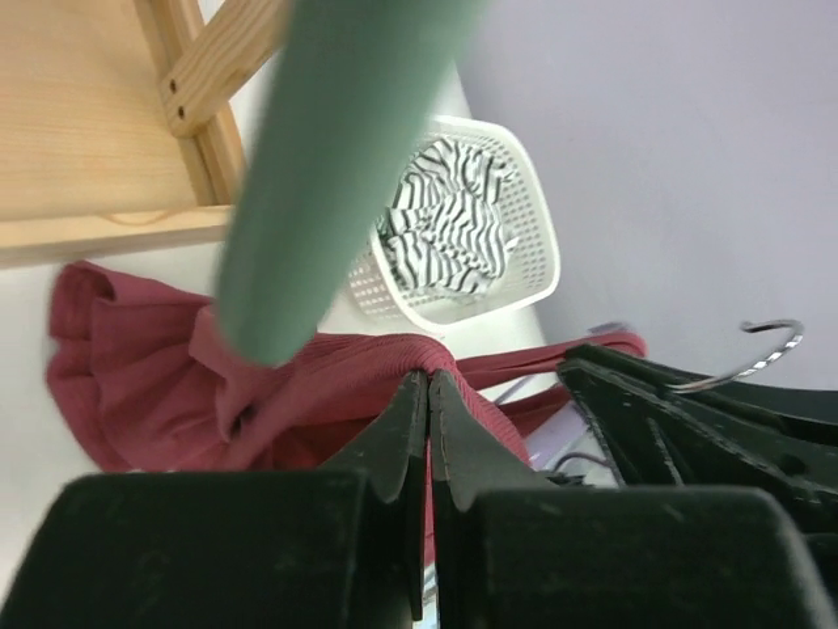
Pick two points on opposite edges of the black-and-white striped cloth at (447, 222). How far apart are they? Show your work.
Physical span ~ 19.2 cm
Endpoints: (447, 139), (447, 294)
Span in the image = 294 - 139 = 155 px
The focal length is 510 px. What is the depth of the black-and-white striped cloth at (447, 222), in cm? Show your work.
Depth = focal length * physical span / span in the image = 510 * 19.2 / 155 = 63.2 cm
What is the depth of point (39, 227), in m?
0.317
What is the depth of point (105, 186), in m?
0.393
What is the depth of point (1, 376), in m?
0.328
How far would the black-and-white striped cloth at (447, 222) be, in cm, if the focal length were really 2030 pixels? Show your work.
Depth = focal length * physical span / span in the image = 2030 * 19.2 / 155 = 251.5 cm
